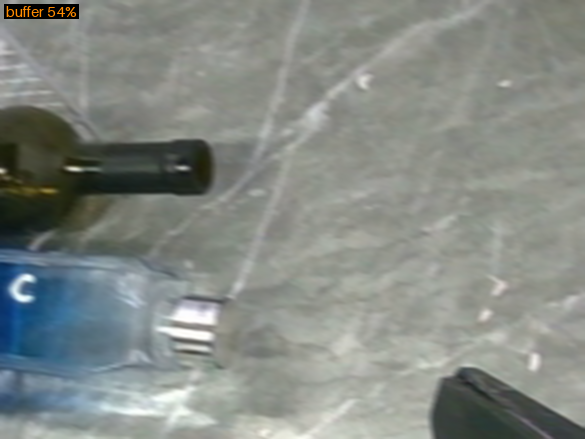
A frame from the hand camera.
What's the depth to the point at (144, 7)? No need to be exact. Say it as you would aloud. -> sixty-one centimetres
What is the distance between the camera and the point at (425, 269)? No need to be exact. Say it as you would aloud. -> forty-five centimetres
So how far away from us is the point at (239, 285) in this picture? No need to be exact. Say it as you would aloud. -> forty-eight centimetres
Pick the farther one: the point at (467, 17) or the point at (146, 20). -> the point at (146, 20)
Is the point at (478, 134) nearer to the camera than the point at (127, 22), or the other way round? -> the point at (478, 134)
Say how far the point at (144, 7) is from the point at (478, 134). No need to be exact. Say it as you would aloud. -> twenty-five centimetres
